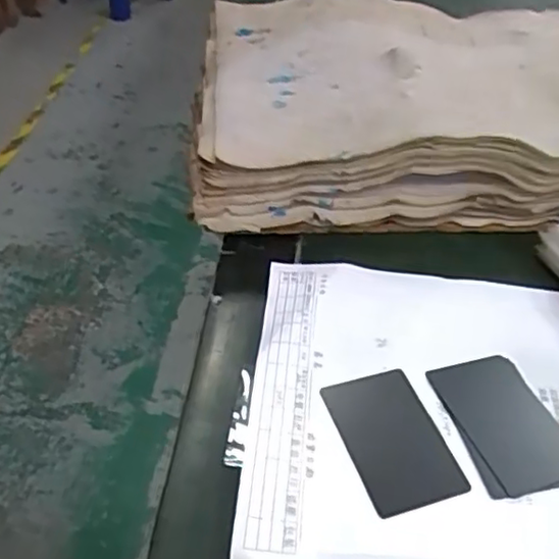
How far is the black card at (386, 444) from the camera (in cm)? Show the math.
Edge pixels: (364, 376), (426, 505)
Actual span ≈ 7.8 cm
Span in the image = √((426 − 364)² + (505 − 376)²) = 143 px
Focal length ≈ 670 px
Depth = focal length × actual span / span in the image = 670 × 7.8 / 143 = 36.5 cm
